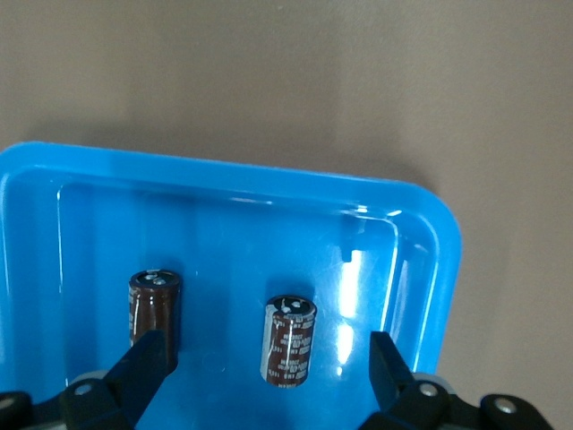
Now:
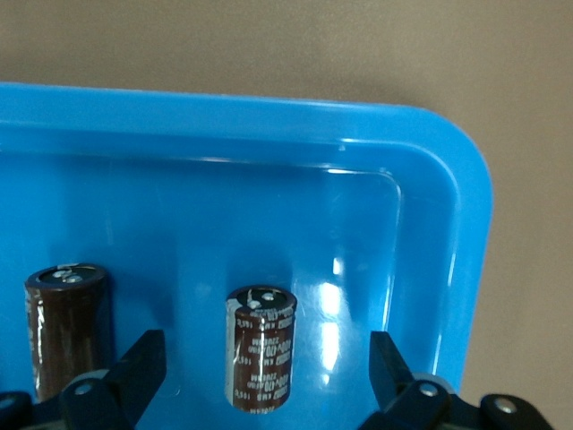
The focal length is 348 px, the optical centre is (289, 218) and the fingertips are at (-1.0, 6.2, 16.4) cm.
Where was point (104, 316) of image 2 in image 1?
[177, 310]
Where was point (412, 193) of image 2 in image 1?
[405, 237]
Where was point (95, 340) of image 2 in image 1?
[170, 326]
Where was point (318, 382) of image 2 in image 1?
[329, 371]
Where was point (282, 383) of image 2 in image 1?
[302, 368]
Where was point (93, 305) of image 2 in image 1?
[171, 302]
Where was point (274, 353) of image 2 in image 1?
[299, 345]
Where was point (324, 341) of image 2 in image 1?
[336, 340]
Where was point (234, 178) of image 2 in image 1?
[275, 217]
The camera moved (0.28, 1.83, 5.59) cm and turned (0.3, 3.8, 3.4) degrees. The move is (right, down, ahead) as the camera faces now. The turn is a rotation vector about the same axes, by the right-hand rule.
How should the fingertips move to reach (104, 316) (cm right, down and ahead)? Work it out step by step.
In image 1: (177, 310)
Lens distortion: small
Without the rotation = (177, 310) rotated by (-0.3, -3.8, -3.4) degrees = (157, 321)
Parallax in x = 157 − 104 = 53 px
Pixels from centre = 157 − 289 = -132 px
Depth = (focal length × move right − pixels from centre × move ahead) / parallax = (348 × 0.28 − (-132) × 5.59) / 53 = (97.44 − (-737.88)) / 53 = 835.32 / 53 = 15.8 cm
Right of the camera = (x − centre x) × depth / focal length = (104 − 289) × 15.8 / 348 = -8.4 cm
Down from the camera = (y − centre y) × depth / focal length = (316 − 218) × 15.8 / 348 = 4.4 cm
From the fingertips = (right, down, depth) − fingertips = (-8.4, 4.4, 15.8) − (-1.0, 6.2, 16.4) = (-7.4, -1.8, -0.6) cm
Is that point where the fingertips would close? no
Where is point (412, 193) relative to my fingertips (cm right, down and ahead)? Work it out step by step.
In image 1: (405, 237)
Lens distortion: small
Without the rotation = (405, 237) rotated by (-0.3, -3.8, -3.4) degrees = (381, 232)
Parallax in y = 232 − 193 = 39 px
Pixels from centre = 232 − 218 = 14 px
Depth = (focal length × move down − pixels from centre × move ahead) / parallax = (348 × 1.83 − 14 × 5.59) / 39 = (636.84 − 78.26) / 39 = 558.58 / 39 = 14.3 cm
Right of the camera = (x − centre x) × depth / focal length = (412 − 289) × 14.3 / 348 = 5.1 cm
Down from the camera = (y − centre y) × depth / focal length = (193 − 218) × 14.3 / 348 = -1.0 cm
From the fingertips = (right, down, depth) − fingertips = (5.1, -1.0, 14.3) − (-1.0, 6.2, 16.4) = (6.1, -7.2, -2.1) cm
Is that point where the fingertips would close? no
